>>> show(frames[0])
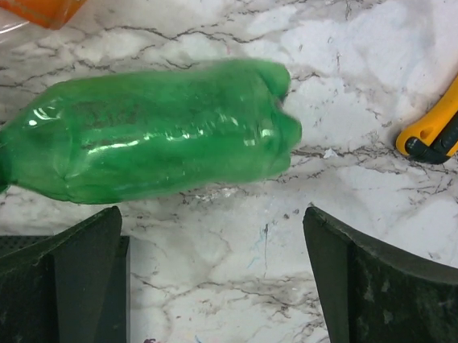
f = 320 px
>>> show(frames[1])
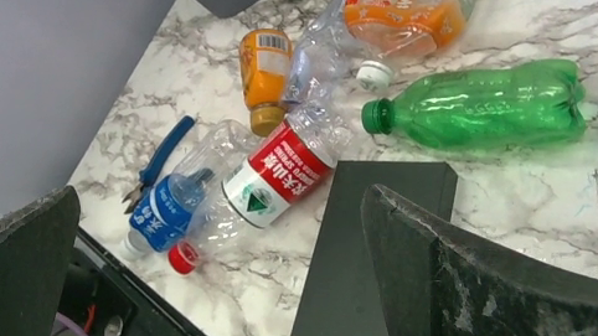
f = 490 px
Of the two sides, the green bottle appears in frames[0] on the left.
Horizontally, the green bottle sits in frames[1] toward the right.
